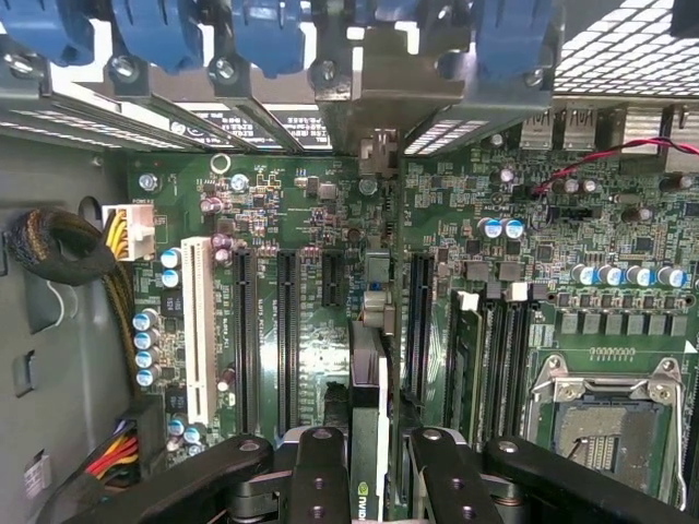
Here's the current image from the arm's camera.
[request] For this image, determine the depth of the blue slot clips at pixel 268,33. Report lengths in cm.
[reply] approx. 7.2 centimetres
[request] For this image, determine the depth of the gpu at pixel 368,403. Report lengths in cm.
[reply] approx. 12.9 centimetres
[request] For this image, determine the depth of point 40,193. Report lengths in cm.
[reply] approx. 15.1 centimetres
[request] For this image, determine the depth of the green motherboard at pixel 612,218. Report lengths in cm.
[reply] approx. 19.7 centimetres
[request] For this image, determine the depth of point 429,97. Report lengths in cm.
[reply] approx. 8.6 centimetres
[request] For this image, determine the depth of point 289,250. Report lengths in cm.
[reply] approx. 19.7 centimetres
